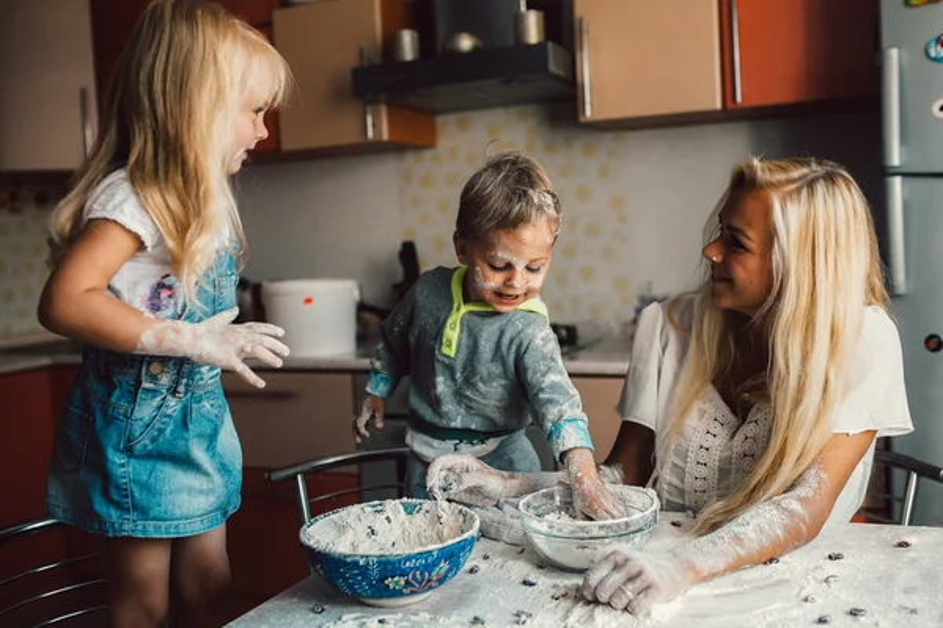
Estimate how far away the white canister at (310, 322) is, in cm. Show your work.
Edges: (261, 298), (360, 298)
Real span ≈ 30.3 cm
Apparent span = 360 - 261 = 99 px
Focal length ≈ 950 px
Distance = focal length * real span / apparent span = 950 * 30.3 / 99 = 290.8 cm
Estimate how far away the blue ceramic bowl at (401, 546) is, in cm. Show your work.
Edges: (300, 536), (479, 536)
Real span ≈ 18.1 cm
Apparent span = 479 - 300 = 179 px
Distance = focal length * real span / apparent span = 950 * 18.1 / 179 = 96.1 cm
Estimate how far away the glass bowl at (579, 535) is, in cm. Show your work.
Edges: (520, 520), (658, 520)
Real span ≈ 15.5 cm
Apparent span = 658 - 520 = 138 px
Distance = focal length * real span / apparent span = 950 * 15.5 / 138 = 106.7 cm
